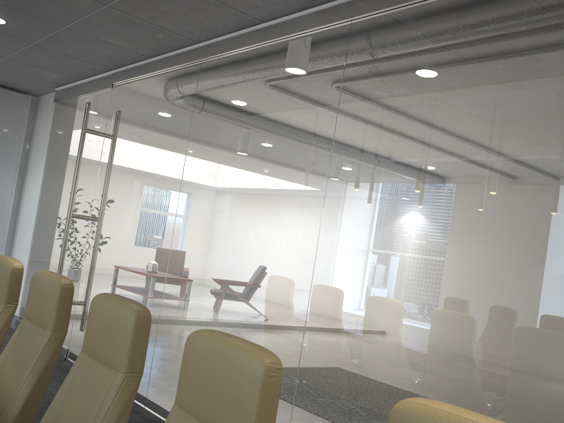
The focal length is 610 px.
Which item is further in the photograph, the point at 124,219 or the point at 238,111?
the point at 124,219

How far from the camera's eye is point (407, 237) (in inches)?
142

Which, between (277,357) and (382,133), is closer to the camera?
(277,357)

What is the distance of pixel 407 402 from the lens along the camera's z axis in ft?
4.49

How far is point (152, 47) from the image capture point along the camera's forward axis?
6.21m

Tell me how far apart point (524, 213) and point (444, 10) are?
1.38 m

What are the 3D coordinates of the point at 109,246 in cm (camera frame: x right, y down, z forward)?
(-189, 39, 677)

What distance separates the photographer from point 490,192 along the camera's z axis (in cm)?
321

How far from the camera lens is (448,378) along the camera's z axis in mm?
3223

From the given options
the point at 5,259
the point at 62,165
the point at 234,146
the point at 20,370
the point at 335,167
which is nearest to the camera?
the point at 20,370

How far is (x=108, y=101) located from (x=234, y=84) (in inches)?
106

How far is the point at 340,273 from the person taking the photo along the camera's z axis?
3.97 m

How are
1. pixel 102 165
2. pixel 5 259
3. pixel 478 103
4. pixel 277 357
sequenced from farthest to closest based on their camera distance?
pixel 102 165, pixel 5 259, pixel 478 103, pixel 277 357

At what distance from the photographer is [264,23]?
5.03 m

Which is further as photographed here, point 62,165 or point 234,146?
point 62,165

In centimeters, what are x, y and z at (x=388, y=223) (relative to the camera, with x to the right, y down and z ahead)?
(65, 7, 373)

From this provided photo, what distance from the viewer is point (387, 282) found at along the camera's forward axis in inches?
144

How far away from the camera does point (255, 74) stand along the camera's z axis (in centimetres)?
511

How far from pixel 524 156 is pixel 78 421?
240 centimetres

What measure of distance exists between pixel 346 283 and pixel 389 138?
0.96 m

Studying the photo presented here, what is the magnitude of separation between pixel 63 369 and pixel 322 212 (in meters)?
4.29

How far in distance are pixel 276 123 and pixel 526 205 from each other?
7.36ft

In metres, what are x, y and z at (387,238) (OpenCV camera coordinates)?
(0.64, 0.16, 3.71)
